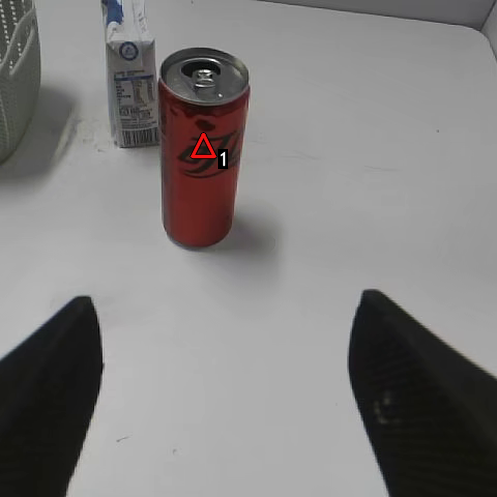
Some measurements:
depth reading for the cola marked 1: 0.299m
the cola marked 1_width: 0.050m
